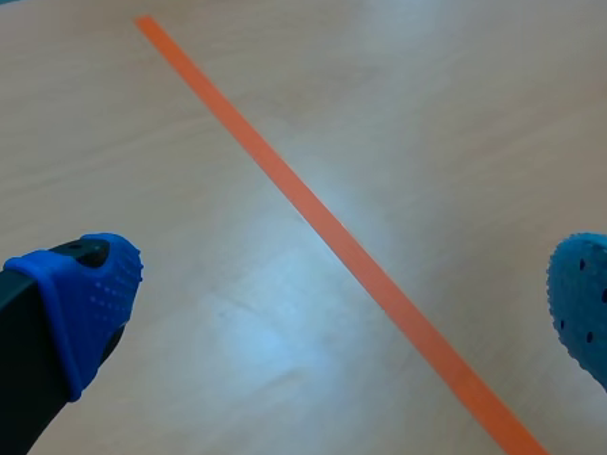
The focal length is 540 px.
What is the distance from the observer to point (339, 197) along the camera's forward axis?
397 millimetres

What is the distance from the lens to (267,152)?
0.420m

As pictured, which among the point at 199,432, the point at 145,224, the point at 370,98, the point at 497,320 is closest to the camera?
the point at 199,432

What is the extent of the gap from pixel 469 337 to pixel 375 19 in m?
0.350

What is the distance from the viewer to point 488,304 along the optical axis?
1.144 ft

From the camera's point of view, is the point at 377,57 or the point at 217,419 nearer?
the point at 217,419

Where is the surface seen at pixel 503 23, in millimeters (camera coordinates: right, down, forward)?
(206, -210, 549)

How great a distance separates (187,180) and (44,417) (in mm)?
320

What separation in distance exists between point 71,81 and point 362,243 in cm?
28.9

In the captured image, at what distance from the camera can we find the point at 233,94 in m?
0.459

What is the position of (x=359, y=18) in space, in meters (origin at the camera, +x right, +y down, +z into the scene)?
(0.057, -0.211, 0.538)

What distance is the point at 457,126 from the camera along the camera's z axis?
45.0 centimetres

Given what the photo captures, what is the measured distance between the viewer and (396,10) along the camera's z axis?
55.2cm

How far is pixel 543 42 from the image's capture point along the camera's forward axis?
533 millimetres

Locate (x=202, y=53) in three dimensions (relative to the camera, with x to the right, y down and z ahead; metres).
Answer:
(-0.093, -0.160, 0.490)

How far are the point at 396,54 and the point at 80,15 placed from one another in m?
0.307

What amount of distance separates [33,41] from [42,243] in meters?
0.235

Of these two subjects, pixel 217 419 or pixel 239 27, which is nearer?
pixel 217 419

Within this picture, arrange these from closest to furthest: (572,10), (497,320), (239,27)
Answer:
(497,320) → (239,27) → (572,10)

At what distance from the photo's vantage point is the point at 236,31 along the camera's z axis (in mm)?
513

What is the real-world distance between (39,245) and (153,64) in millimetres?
204

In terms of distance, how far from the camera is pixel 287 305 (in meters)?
0.339

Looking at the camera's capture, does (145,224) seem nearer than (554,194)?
Yes
